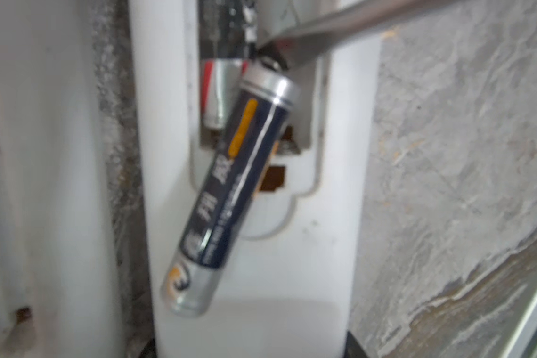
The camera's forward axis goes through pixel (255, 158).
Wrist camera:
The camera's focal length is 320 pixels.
Please provide the x, y, z coordinates, in millimetres, of the batteries in a frame centered at the closed fingertips of the gripper and aligned with the camera (x right, y down, z forward). -> (-3, -47, -35)
What is the vector from the point where the gripper's fingertips close together to the white remote control? Camera axes: x right, y down, z forward. Unit: millimetres. -> (3, -14, -22)
